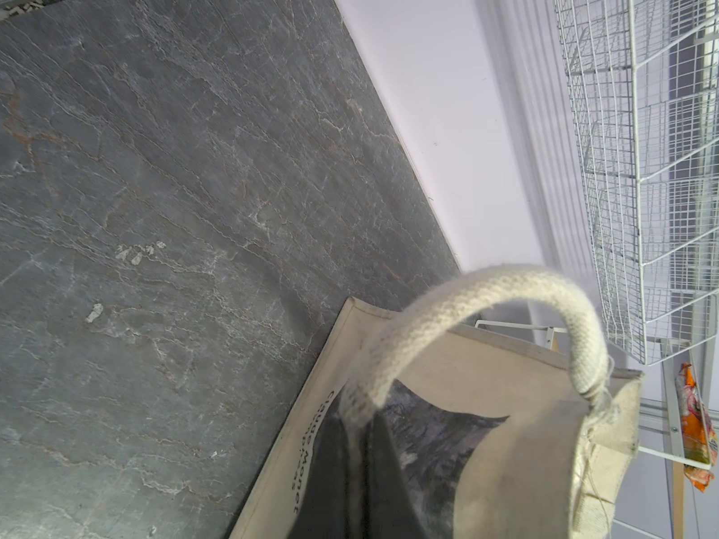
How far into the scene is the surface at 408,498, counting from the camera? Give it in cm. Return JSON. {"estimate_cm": 6.2}
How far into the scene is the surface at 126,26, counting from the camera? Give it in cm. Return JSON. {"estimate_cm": 24.8}
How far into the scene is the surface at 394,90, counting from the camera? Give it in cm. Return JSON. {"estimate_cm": 52.0}
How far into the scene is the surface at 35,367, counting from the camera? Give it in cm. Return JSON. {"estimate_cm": 20.1}
